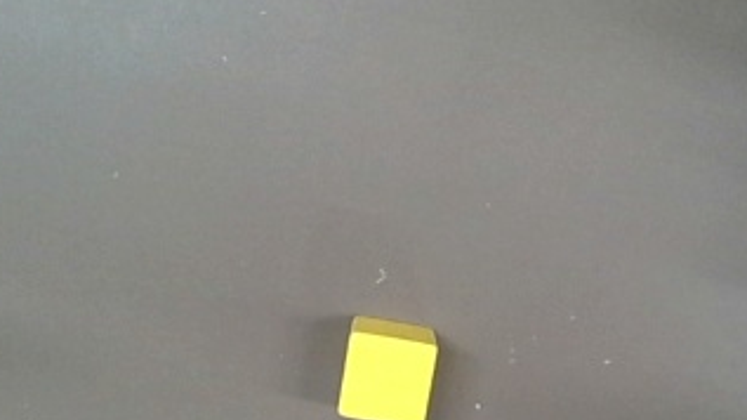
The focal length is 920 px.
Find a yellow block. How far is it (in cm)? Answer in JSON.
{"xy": [394, 355], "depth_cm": 50.5}
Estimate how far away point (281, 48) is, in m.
0.535
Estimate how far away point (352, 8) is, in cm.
53.1
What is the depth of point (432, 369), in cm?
50.6
